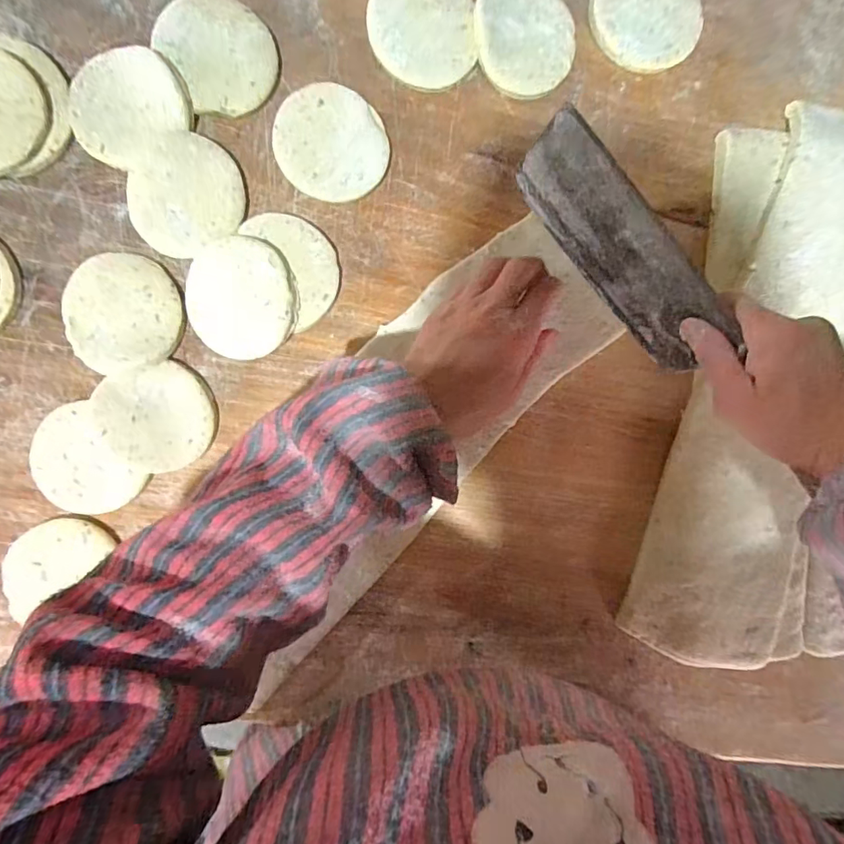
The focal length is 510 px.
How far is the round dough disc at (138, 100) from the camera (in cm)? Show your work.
Endpoints: (76, 139), (177, 73)
Physical span ≈ 7.7 cm
Span in the image = √((177 - 76)² + (139 - 73)²) = 121 px
Depth = focal length · physical span / span in the image = 510 · 7.7 / 121 = 32.5 cm
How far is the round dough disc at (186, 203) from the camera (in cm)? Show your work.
Endpoints: (186, 132), (186, 259)
Physical span ≈ 8.5 cm
Span in the image = 259 - 132 = 127 px
Depth = focal length · physical span / span in the image = 510 · 8.5 / 127 = 34.1 cm
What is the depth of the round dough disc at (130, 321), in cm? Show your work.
Endpoints: (61, 313), (184, 313)
Physical span ≈ 8.3 cm
Span in the image = 184 - 61 = 123 px
Depth = focal length · physical span / span in the image = 510 · 8.3 / 123 = 34.4 cm
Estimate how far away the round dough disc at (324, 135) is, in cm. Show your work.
Endpoints: (333, 82), (333, 203)
Physical span ≈ 8.3 cm
Span in the image = 203 - 82 = 121 px
Depth = focal length · physical span / span in the image = 510 · 8.3 / 121 = 35.0 cm
